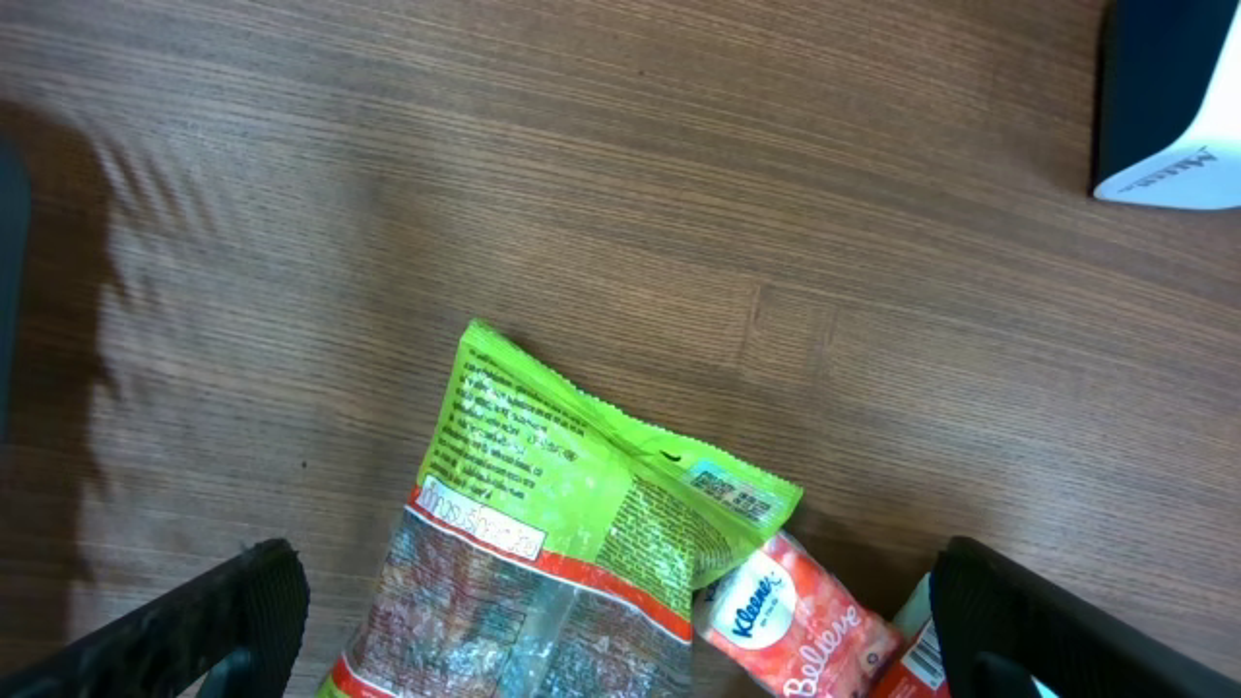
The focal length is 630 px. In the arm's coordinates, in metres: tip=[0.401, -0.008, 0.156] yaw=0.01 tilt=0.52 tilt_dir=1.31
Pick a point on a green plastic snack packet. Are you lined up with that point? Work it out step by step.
Green plastic snack packet: pixel (584, 514)
Going straight down, the gripper lands at: (564, 460)
Gap right in the picture: about 0.008 m
Gap up in the picture: about -0.019 m
Picture right, in the arm's axes = (cos(yaw), sin(yaw)) = (cos(0.01), sin(0.01)) = (1.000, 0.010)
Picture up, in the arm's axes = (-sin(yaw), cos(yaw)) = (-0.010, 1.000)
Move = gap right * picture right + gap up * picture up = 0.008 * (1.000, 0.010) + (-0.019) * (-0.010, 1.000) = (0.008, -0.019) m
New position = tip + move = (0.401, -0.008) + (0.008, -0.019) = (0.409, -0.027) m
Length of the move = sqrt(0.008^2 + (-0.019)^2) = 0.021 m
Lined up (within 0.02 m)? 0.021 >= 0.02, so no
